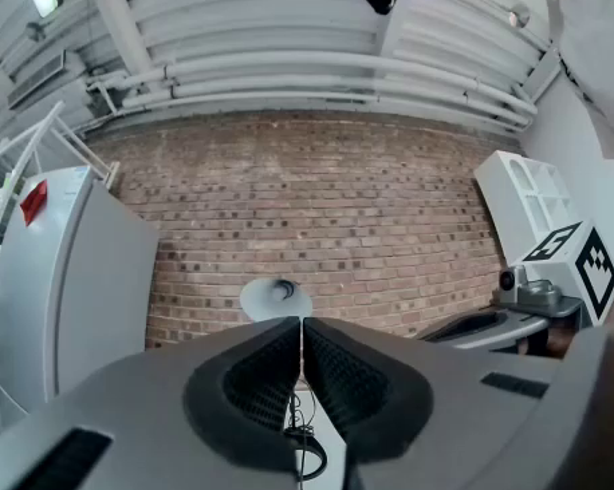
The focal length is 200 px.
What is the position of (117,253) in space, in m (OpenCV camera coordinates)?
(-0.748, 0.058, 0.622)

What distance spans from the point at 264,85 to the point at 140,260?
1303mm

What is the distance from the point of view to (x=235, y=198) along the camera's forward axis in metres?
1.09

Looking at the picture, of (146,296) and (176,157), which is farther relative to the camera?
(176,157)

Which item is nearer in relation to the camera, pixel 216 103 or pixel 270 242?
pixel 270 242

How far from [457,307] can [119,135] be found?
2793 millimetres

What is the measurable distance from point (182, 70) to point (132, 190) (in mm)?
878

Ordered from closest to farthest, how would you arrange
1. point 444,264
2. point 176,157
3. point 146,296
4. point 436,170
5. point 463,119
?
point 146,296
point 444,264
point 176,157
point 436,170
point 463,119

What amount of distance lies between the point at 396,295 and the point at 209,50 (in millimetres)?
2155

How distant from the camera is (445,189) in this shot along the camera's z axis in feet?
3.99

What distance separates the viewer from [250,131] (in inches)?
49.24

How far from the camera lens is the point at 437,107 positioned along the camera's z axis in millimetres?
1290

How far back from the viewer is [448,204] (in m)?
1.18

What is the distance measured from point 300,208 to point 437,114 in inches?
62.38

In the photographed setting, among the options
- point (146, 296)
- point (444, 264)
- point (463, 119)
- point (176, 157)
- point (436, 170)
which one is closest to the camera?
point (146, 296)

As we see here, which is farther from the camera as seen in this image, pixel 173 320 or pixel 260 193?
pixel 260 193

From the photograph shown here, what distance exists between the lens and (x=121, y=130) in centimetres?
121.0

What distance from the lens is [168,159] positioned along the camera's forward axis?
44.93 inches

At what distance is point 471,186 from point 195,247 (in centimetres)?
190.3

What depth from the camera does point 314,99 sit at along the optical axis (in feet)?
4.38

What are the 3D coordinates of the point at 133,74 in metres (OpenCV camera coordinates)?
(-1.351, -1.280, 0.907)

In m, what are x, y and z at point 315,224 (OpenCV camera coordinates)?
(0.048, -0.111, 1.078)

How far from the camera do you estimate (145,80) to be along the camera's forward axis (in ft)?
2.83
